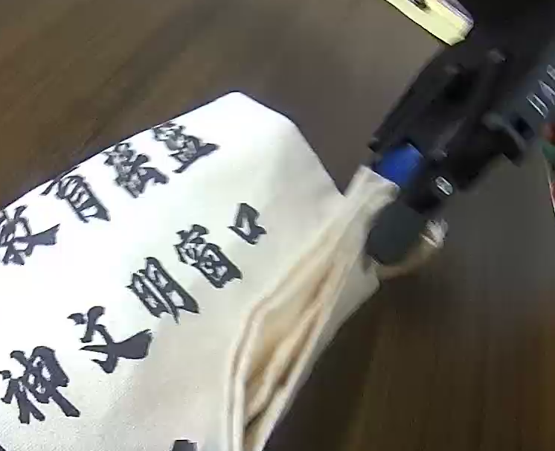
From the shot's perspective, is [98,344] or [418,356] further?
[418,356]

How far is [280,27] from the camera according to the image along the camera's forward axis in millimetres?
397

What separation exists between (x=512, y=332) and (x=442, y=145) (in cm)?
16.0

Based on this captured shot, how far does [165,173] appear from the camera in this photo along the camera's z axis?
9.67 inches

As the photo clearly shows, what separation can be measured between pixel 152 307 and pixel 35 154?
0.092 m

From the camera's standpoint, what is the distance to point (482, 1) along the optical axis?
0.795 ft

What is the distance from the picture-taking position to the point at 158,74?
11.71 inches

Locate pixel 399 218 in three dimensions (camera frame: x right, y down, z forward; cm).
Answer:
(5.1, -0.4, 23.0)

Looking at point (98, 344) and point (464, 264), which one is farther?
point (464, 264)

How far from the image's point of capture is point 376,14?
50.9cm

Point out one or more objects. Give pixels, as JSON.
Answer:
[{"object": "cream canvas shopping bag", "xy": [39, 302]}]

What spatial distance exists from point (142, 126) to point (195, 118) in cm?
2.8

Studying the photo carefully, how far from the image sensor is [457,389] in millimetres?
265

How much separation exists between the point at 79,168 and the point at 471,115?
0.164 metres

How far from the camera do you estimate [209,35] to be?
0.346 metres

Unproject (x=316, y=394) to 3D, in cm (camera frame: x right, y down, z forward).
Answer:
(1.7, 7.0, 22.3)

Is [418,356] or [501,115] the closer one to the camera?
[501,115]

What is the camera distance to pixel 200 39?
1.111 feet
